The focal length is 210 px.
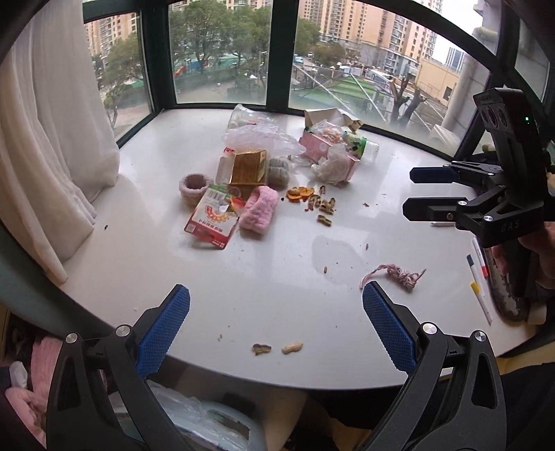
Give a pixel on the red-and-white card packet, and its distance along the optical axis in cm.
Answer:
[212,222], 37.8 cm

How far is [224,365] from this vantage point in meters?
0.248

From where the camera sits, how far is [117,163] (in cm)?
44.7

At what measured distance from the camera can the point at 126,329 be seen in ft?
0.205

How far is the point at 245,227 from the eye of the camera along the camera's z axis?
0.381 meters

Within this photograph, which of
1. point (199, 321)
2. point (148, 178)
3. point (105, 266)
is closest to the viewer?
point (199, 321)

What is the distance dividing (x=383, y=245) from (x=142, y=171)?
0.623 m

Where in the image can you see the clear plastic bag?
(260, 137)

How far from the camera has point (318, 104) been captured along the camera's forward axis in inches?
27.17

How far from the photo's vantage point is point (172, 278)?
324mm

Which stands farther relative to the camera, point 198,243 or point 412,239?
point 412,239

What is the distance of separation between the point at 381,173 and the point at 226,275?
492mm

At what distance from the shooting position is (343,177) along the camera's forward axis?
474 mm

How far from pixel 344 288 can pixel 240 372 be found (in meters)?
0.214

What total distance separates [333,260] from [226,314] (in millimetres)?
205

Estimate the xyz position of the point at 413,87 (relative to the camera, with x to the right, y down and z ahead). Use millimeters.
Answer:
(500, -497, 528)

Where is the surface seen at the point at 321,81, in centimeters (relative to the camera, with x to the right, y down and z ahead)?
(16.2, -50.7, 61.6)

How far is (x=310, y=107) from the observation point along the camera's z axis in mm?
708

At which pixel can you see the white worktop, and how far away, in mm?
(173, 264), 340 mm

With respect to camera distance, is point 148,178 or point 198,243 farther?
point 148,178
